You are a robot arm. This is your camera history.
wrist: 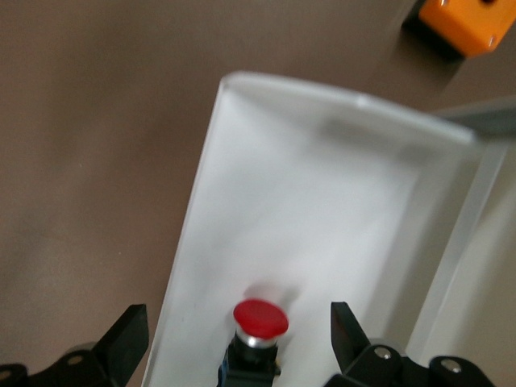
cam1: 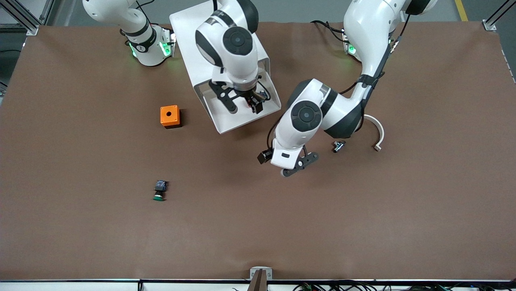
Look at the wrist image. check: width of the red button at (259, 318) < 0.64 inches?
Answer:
no
